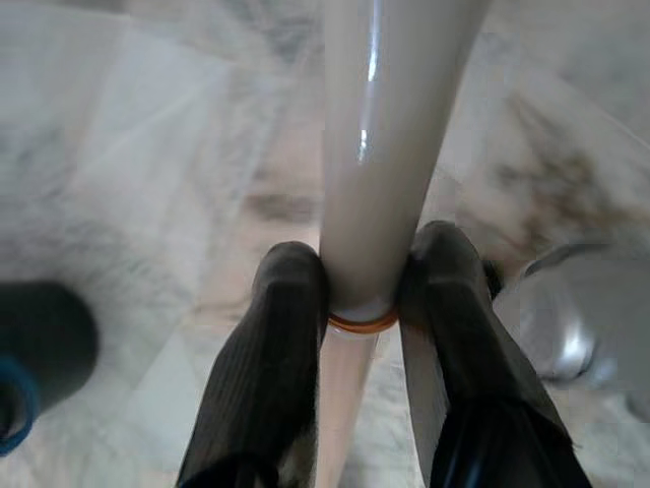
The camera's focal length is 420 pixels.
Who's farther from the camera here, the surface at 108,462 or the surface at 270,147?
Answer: surface at 108,462
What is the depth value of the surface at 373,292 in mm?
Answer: 94
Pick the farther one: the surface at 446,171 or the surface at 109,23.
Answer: surface at 109,23
